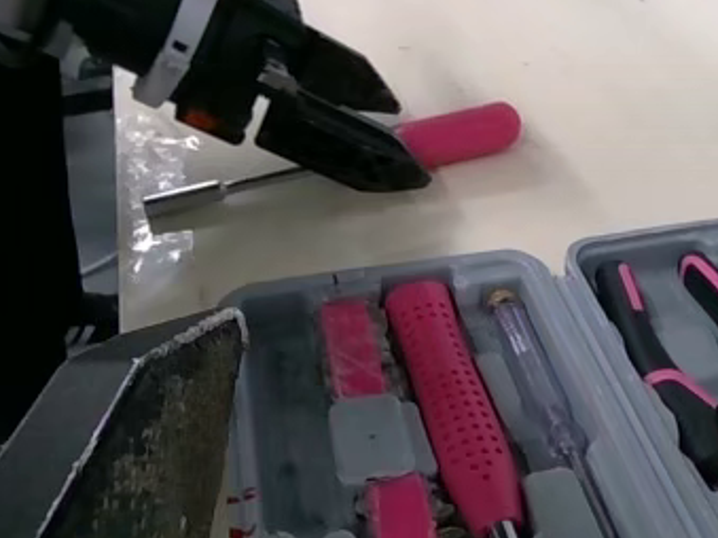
Say the depth of the spot at (494, 439). Use centimetres.
Answer:
roughly 24.3 cm
Depth estimate for the spot at (450, 390), please. Use centimetres.
Answer:
roughly 25.7 cm
Looking at this photo, what's the depth of the spot at (183, 467)? Use centimetres.
Answer:
roughly 8.1 cm
Which one is more distant from the lens: the spot at (255, 534) or the spot at (630, 170)?
Answer:
the spot at (630, 170)
Find the depth of the spot at (236, 282). Use centimetres.
Answer:
roughly 33.1 cm
the depth at the spot at (359, 145)? Use centimetres.
Answer:
roughly 34.8 cm
